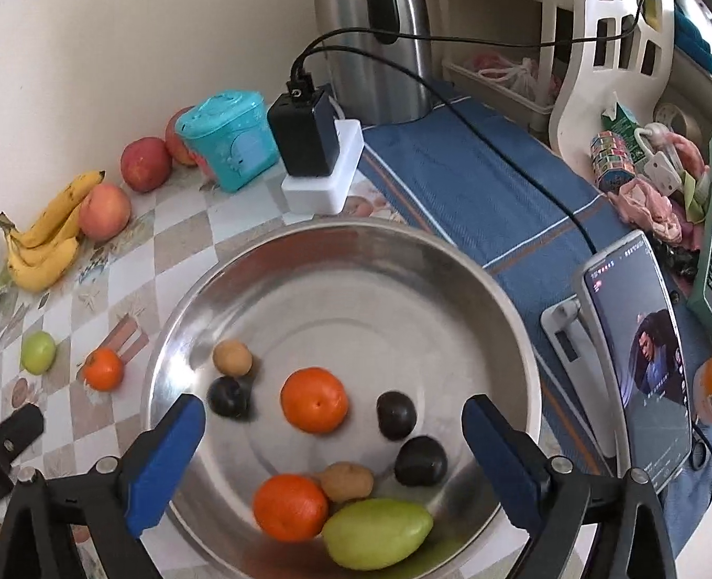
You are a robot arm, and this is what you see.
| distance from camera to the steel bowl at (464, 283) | 0.187 metres. |
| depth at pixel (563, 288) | 0.205 metres. |
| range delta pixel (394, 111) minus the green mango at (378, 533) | 0.212 metres. |
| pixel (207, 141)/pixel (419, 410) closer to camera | Pixel (419, 410). |
